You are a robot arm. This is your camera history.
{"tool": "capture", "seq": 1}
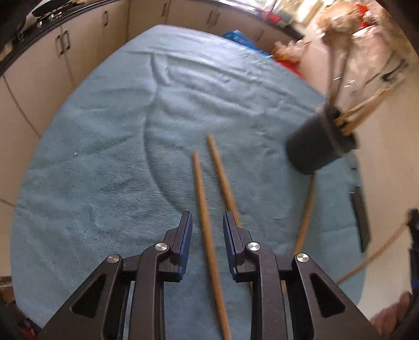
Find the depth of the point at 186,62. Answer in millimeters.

247 millimeters

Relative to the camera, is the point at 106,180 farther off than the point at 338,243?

no

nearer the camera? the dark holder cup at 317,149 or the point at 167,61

the dark holder cup at 317,149

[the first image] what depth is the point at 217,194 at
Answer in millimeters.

168 millimeters

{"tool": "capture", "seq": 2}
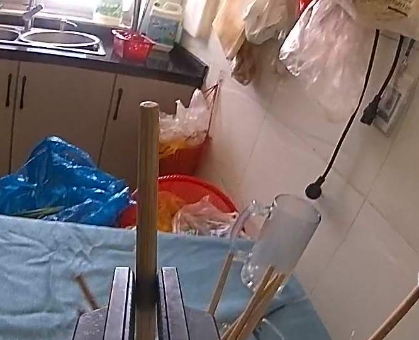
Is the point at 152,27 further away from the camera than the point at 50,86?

yes

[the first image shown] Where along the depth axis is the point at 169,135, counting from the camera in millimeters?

177 millimeters

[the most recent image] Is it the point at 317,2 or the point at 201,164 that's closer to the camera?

the point at 317,2

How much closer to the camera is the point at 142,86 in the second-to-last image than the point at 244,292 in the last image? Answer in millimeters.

404 millimeters

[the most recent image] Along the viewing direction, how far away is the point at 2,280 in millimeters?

444 millimeters

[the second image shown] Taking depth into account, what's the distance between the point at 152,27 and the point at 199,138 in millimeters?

728 millimeters

